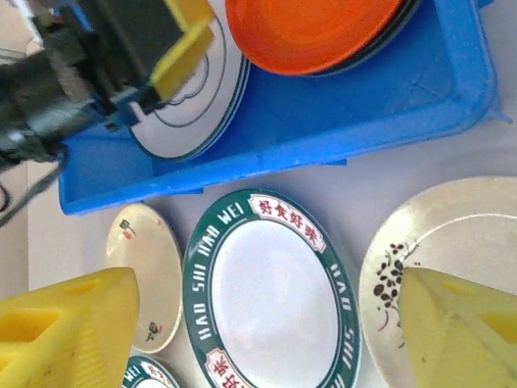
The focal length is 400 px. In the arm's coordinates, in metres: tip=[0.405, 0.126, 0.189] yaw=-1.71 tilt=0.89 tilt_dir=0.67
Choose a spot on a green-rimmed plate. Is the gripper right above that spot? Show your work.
Green-rimmed plate: at (271, 316)
Going straight down, the gripper lands at: (475, 228)
Gap right in the picture: about -0.150 m
Gap up in the picture: about -0.079 m
Picture right, in the arm's axes = (cos(yaw), sin(yaw)) = (cos(-1.71), sin(-1.71)) = (-0.139, -0.990)
Picture up, in the arm's axes = (-sin(yaw), cos(yaw)) = (0.990, -0.139)
Move = gap right * picture right + gap up * picture up = -0.150 * (-0.139, -0.990) + (-0.079) * (0.990, -0.139) = (-0.057, 0.159) m
New position = tip + move = (0.405, 0.126) + (-0.057, 0.159) = (0.348, 0.285) m
Length of the move = sqrt((-0.057)^2 + 0.159^2) = 0.169 m
Lined up (within 0.02 m)? 0.169 >= 0.02, so no
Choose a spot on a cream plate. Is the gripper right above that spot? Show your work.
Cream plate: at (514, 236)
Going straight down, the gripper lands at: (475, 228)
Gap right in the picture: about 0.019 m
Gap up in the picture: about -0.002 m
Picture right, in the arm's axes = (cos(yaw), sin(yaw)) = (cos(-1.71), sin(-1.71)) = (-0.139, -0.990)
Picture up, in the arm's axes = (-sin(yaw), cos(yaw)) = (0.990, -0.139)
Move = gap right * picture right + gap up * picture up = 0.019 * (-0.139, -0.990) + (-0.002) * (0.990, -0.139) = (-0.005, -0.019) m
New position = tip + move = (0.405, 0.126) + (-0.005, -0.019) = (0.400, 0.107) m
Length of the move = sqrt((-0.005)^2 + (-0.019)^2) = 0.01965 m
Lined up (within 0.02 m)? 0.01965 < 0.02, so yes
